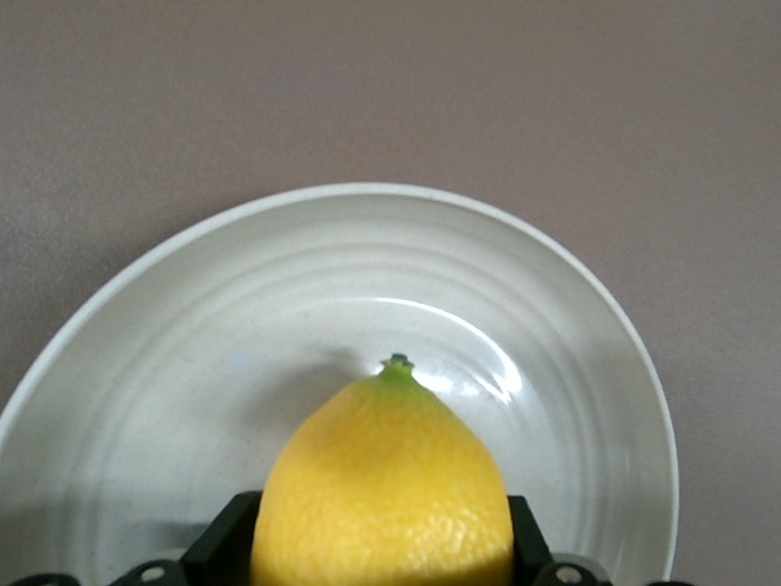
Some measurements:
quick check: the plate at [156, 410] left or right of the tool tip left
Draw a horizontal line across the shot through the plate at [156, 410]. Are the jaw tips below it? yes
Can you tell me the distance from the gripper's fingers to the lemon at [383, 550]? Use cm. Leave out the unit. 6.3
